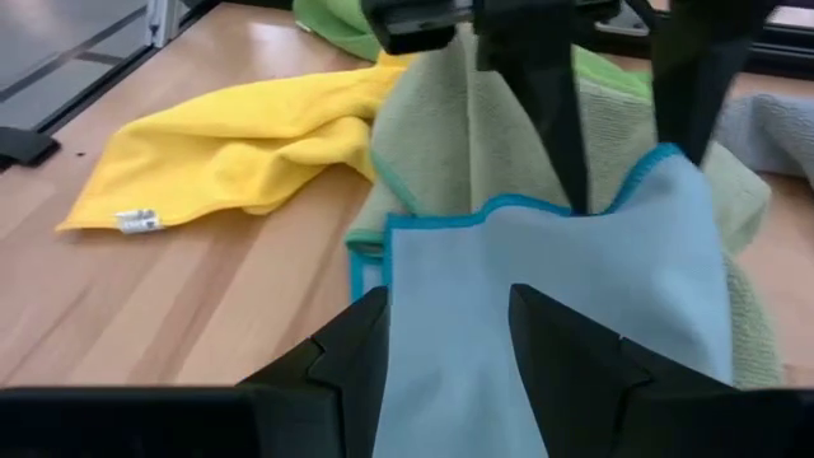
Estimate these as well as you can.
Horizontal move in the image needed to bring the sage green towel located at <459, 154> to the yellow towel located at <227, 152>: left.
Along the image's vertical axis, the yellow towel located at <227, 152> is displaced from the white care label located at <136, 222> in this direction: up.
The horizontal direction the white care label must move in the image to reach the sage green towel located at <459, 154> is right.
